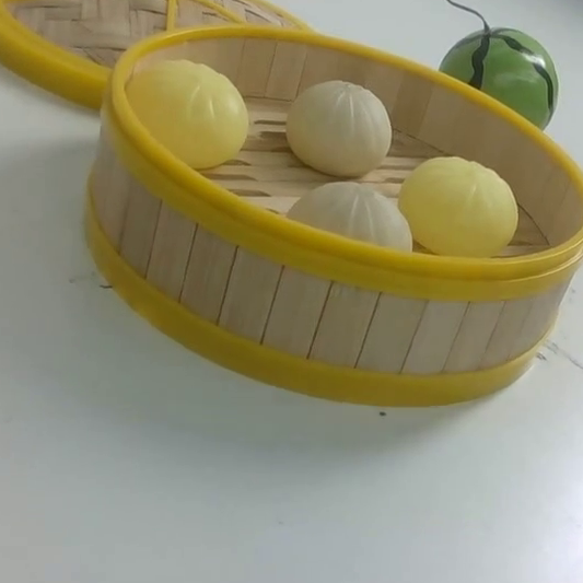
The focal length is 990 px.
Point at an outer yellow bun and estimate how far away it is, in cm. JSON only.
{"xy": [182, 96], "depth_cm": 42.2}
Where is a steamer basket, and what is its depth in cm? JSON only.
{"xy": [347, 321], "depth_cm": 36.2}
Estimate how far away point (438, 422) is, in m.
0.385
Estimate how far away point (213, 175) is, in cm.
42.5
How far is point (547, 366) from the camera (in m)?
0.437
